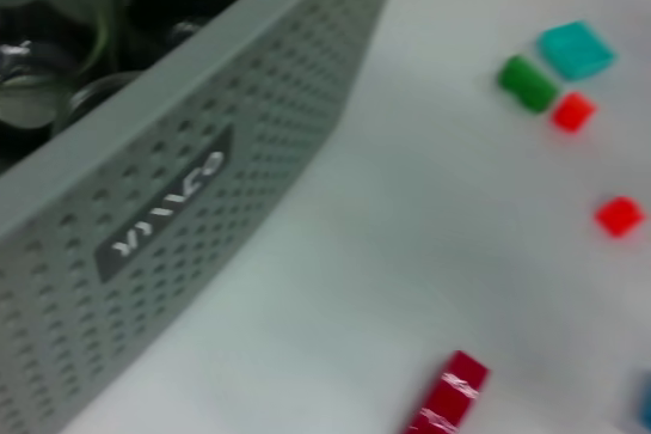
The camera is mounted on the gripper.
(1) How wide does the hand have to open to take the teal block seen at x=572, y=48? I need it in centimetres. Digits only.
Solution: 3.5
(2) What's the real length of the green block seen at x=520, y=75, longest dimension? I need it in centimetres. Digits only.
Solution: 3.2
(3) Depth of the green block seen at x=520, y=75 from the viewer? I need it in centimetres. Digits only.
Solution: 39.5
(4) Can you tell how far the teal block seen at x=572, y=48 is from the camera? I need it in centimetres. Digits only.
Solution: 41.5
(5) Compute the depth of the cup seen at x=10, y=38 in camera coordinates. I need it in centimetres. Digits only.
Solution: 33.9
